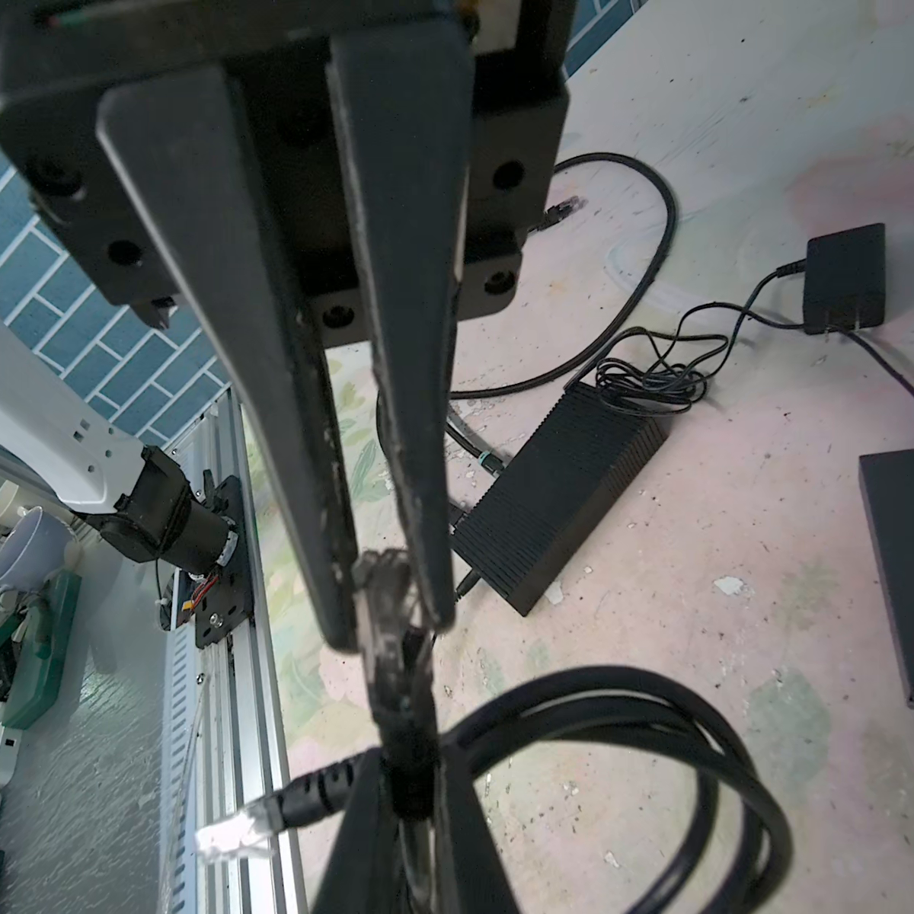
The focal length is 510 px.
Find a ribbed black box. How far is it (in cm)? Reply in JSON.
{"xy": [588, 449], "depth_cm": 32.3}
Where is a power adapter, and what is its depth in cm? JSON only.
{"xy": [847, 255], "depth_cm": 28.9}
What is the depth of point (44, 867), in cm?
48.3
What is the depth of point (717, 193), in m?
0.400
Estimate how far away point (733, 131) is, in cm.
42.2
